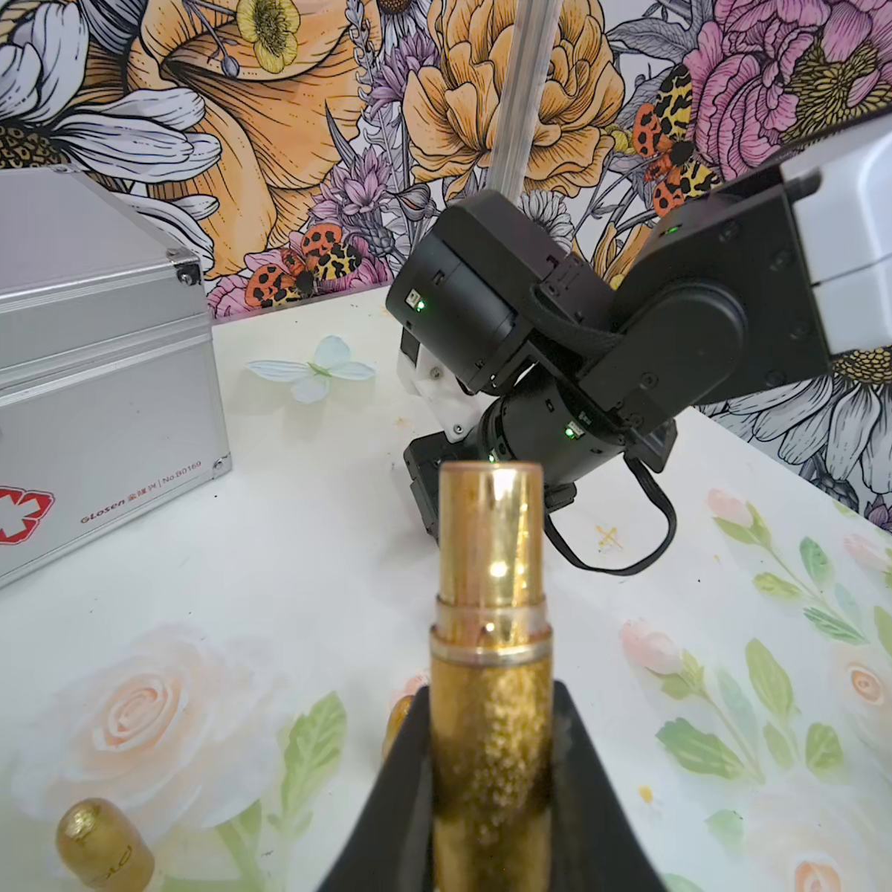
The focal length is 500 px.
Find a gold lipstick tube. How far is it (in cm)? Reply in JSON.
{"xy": [493, 682], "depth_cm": 7.2}
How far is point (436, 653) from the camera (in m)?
0.075
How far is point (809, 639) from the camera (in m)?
0.391
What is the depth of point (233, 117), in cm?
47.2
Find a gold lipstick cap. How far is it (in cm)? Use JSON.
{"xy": [106, 856], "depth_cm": 18.4}
